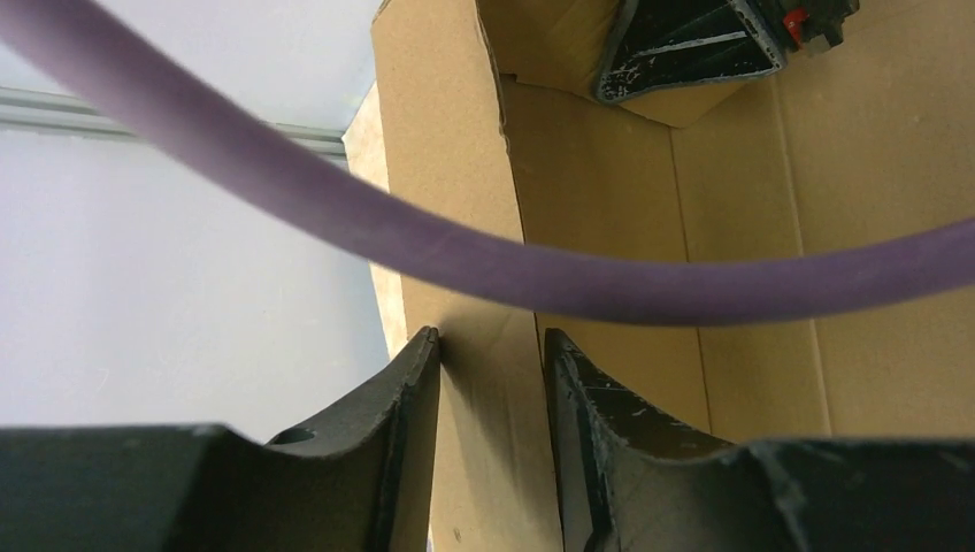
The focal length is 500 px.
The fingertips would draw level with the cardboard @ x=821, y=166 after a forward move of 0.10 metres.
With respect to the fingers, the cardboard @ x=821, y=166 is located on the right.
